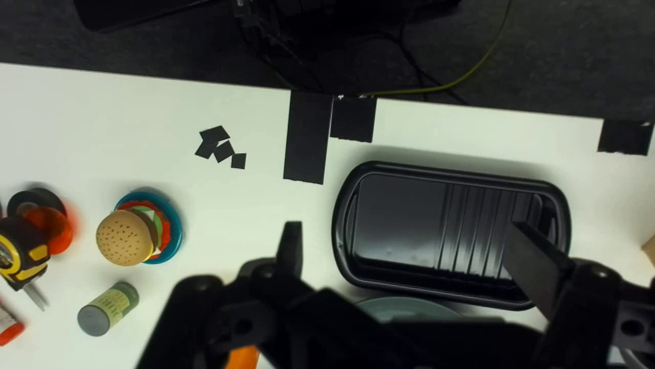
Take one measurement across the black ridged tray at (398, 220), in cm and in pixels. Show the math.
Real span ~ 15.0 cm
Edges: (443, 298), (459, 170)
Span in the image = sqrt((459 - 443)**2 + (298 - 170)**2) = 129 px
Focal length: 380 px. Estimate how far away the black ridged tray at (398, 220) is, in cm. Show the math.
Depth = focal length * real span / span in the image = 380 * 15.0 / 129 = 44.2 cm
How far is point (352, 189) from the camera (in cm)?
42.0
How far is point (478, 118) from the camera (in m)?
0.41
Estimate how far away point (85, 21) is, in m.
0.41
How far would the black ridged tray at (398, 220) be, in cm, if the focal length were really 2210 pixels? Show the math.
Depth = focal length * real span / span in the image = 2210 * 15.0 / 129 = 257.0 cm
